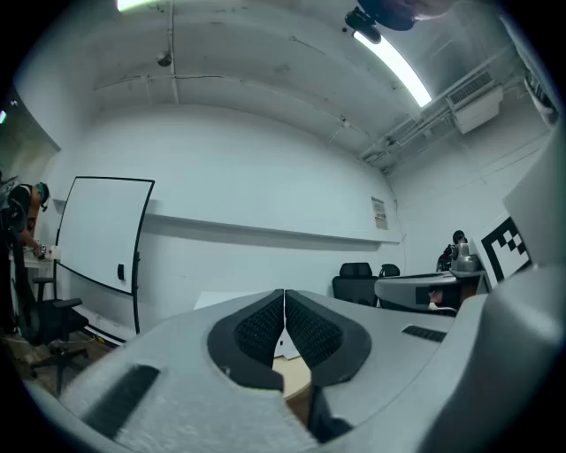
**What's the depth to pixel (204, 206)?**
Roughly 1046mm from the viewpoint.

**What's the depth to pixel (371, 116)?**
Roughly 1343mm from the viewpoint.

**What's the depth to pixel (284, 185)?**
Roughly 1379mm from the viewpoint.

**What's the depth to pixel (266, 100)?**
Roughly 1306mm from the viewpoint.

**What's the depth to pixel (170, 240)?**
Roughly 982mm from the viewpoint.

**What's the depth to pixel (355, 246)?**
Roughly 1721mm from the viewpoint.

